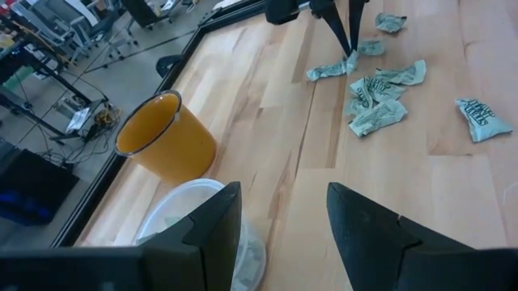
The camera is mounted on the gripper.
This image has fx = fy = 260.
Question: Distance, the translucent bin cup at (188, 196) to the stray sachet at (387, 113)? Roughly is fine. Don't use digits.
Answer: twenty-three centimetres

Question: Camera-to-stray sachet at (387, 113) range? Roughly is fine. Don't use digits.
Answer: twenty-nine centimetres

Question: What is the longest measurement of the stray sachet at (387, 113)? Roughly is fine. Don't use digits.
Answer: six centimetres

